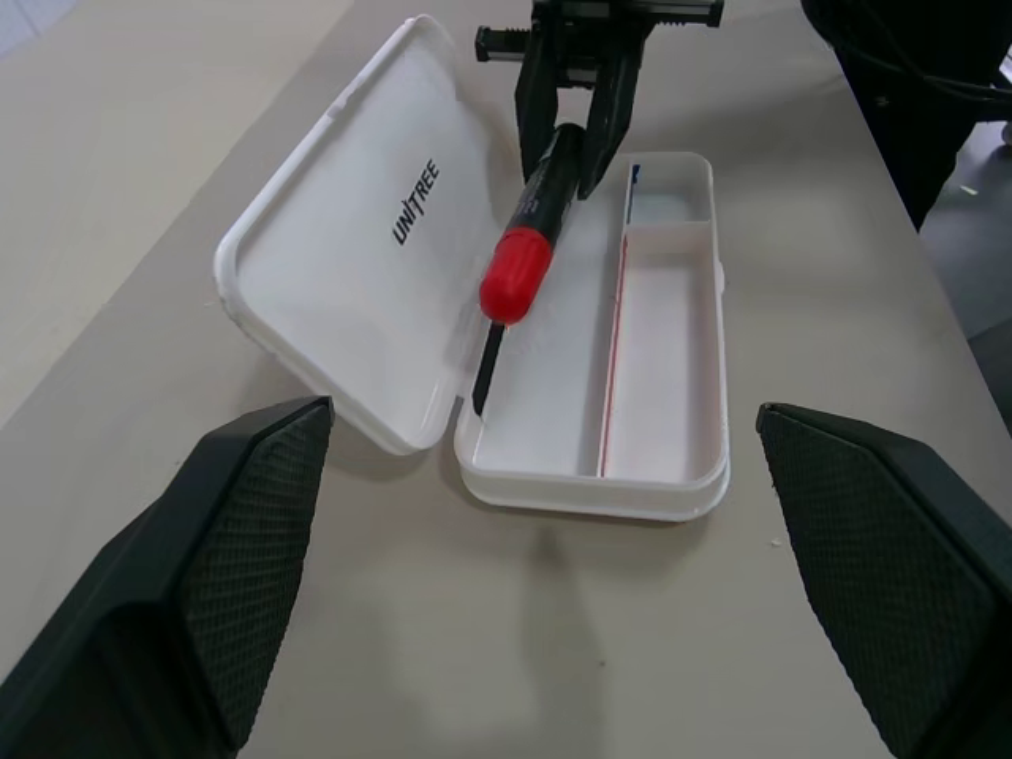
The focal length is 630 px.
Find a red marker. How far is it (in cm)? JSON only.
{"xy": [522, 260], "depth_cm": 20.1}
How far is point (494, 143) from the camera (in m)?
0.32
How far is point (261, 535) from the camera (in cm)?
7.4
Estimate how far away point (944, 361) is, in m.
0.23
